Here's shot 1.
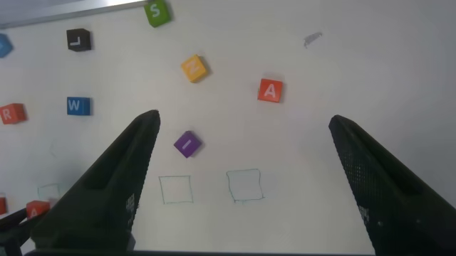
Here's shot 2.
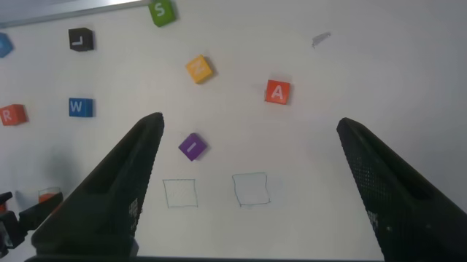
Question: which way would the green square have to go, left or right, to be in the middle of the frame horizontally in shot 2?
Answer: Right.

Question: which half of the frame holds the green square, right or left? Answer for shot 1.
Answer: Left.

